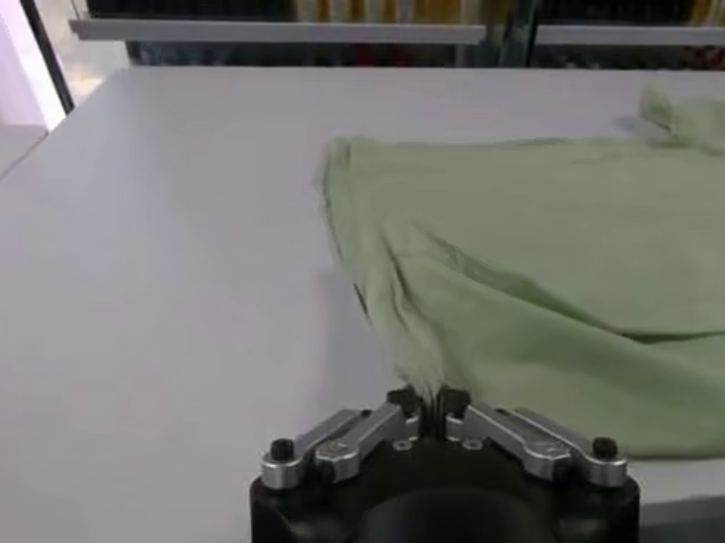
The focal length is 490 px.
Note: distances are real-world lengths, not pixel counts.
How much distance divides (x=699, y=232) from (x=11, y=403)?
0.44 meters

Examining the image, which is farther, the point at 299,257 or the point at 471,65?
the point at 471,65

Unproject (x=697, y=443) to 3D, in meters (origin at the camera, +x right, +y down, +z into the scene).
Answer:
(0.169, 0.087, 0.231)

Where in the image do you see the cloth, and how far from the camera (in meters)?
[619, 251], 0.327 meters

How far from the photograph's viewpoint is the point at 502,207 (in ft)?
1.23

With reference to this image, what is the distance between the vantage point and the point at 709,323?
0.882 feet

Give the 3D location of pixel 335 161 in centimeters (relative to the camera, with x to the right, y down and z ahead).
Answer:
(-2.2, -9.4, 42.1)

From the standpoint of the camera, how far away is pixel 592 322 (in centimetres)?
27.0

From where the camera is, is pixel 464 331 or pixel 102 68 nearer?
pixel 464 331

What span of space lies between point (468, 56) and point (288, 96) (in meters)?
0.82

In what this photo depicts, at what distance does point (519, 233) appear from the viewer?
34.5cm

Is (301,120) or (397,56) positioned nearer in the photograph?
(301,120)

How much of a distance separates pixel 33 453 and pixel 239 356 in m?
0.10

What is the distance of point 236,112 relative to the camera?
52.0cm

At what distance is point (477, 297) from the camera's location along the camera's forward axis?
27.8cm

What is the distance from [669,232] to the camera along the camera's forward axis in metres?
0.34

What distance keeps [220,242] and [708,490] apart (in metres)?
0.32

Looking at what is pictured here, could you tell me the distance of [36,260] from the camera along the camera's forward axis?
1.068ft
